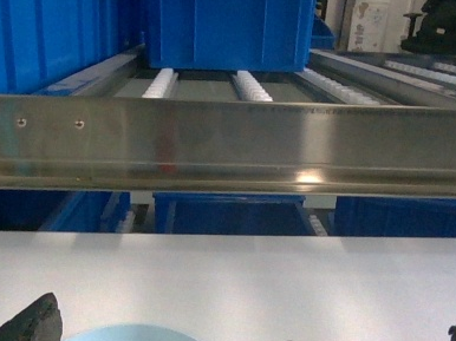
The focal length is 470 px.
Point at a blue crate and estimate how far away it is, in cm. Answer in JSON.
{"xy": [188, 7], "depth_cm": 89.7}
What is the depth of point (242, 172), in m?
0.507
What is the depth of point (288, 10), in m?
0.913
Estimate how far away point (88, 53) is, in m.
0.788
